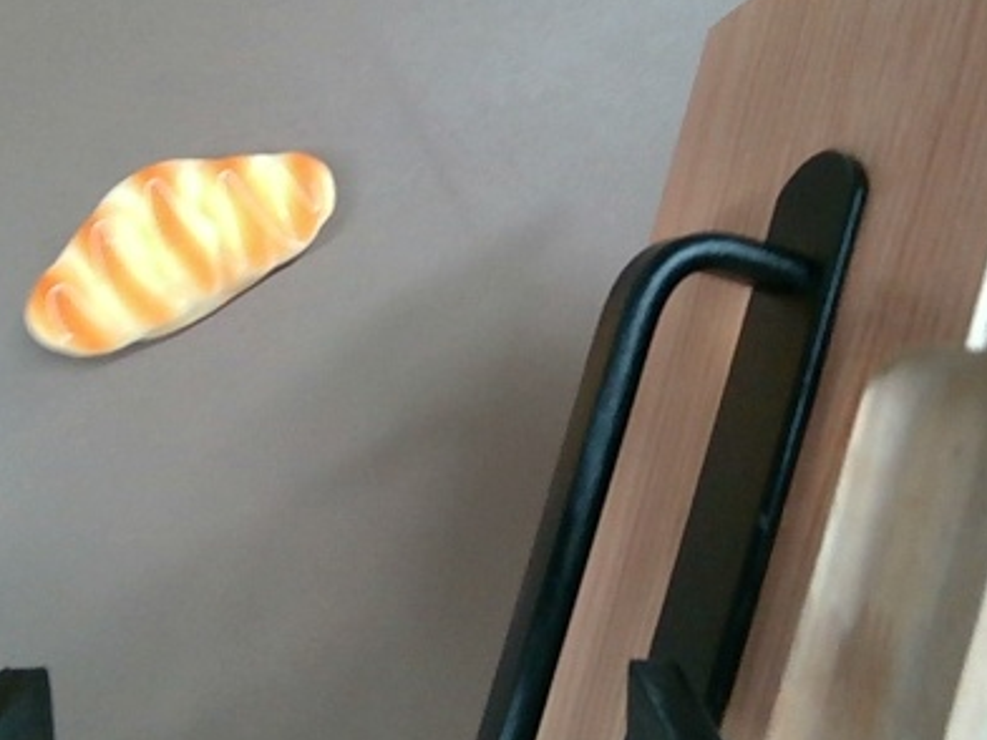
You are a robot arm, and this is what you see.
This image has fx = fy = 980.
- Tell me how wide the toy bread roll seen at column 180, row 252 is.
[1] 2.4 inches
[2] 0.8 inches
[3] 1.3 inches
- [1] 2.4 inches
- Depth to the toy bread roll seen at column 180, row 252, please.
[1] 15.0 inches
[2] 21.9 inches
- [1] 15.0 inches
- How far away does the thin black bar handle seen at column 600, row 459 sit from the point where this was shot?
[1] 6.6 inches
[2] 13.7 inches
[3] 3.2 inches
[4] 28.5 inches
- [1] 6.6 inches
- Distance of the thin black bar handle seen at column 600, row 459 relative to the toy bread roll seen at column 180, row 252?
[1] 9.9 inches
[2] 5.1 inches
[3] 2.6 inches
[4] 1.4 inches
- [1] 9.9 inches
